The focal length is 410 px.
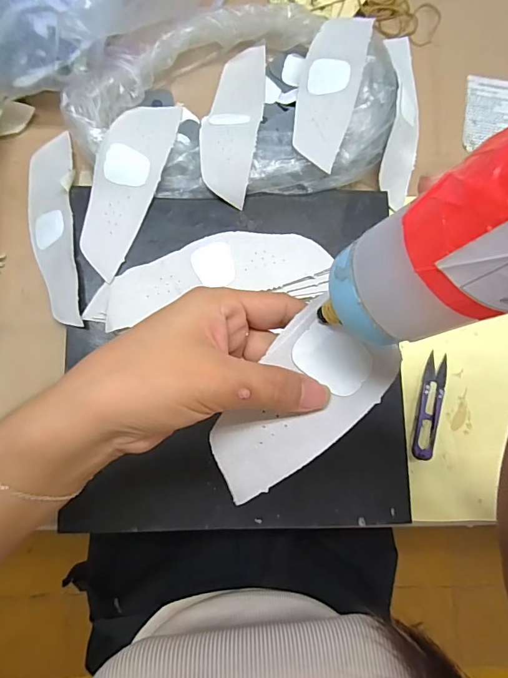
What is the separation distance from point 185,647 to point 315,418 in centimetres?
17.5

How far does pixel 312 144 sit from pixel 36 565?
1.17 meters

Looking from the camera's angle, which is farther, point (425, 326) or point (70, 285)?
point (70, 285)

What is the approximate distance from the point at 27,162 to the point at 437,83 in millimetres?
535

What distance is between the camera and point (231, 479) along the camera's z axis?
0.760 ft

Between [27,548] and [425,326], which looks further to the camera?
[27,548]

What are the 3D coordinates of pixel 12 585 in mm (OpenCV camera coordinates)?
(-604, 617, 1027)

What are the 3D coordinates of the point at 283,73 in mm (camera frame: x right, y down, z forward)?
(30, -274, 424)

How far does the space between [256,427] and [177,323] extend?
0.233ft

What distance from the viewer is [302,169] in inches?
14.55

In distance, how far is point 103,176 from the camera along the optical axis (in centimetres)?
37.2

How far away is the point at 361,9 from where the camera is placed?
0.44 meters

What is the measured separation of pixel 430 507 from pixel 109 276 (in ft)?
1.17

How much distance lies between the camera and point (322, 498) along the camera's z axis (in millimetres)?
355

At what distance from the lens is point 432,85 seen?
0.57m

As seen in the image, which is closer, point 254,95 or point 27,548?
point 254,95

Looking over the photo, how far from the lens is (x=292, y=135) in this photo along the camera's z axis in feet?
1.25

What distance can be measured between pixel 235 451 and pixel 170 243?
0.738 feet

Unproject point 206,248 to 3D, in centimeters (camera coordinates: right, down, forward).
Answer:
(-4.0, -7.6, 34.5)

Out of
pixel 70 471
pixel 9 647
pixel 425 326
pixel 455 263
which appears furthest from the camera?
pixel 9 647

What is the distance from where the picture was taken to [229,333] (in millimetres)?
194

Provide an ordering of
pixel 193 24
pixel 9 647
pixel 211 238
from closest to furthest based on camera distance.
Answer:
pixel 211 238, pixel 193 24, pixel 9 647

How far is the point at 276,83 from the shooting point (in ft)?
1.40
